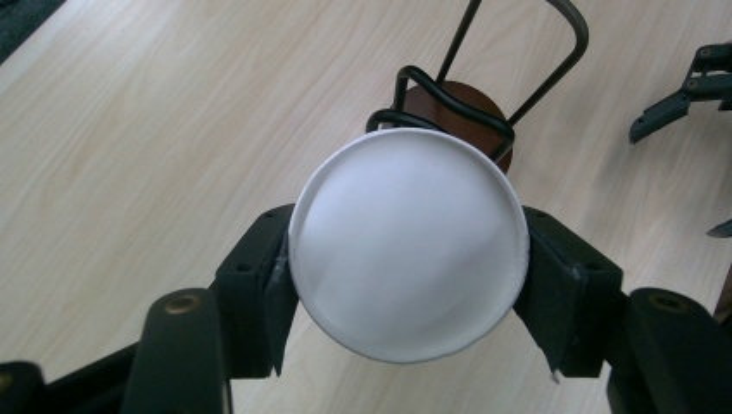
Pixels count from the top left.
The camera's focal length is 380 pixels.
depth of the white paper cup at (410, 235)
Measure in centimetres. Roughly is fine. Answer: around 8 centimetres
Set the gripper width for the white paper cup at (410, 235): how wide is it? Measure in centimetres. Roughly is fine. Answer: around 5 centimetres
